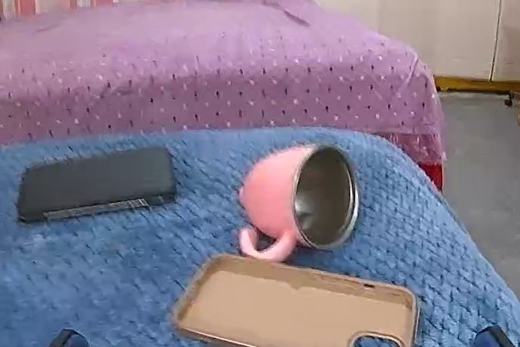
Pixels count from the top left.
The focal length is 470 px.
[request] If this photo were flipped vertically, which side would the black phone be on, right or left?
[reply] left
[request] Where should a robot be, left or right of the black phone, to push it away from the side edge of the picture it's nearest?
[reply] left
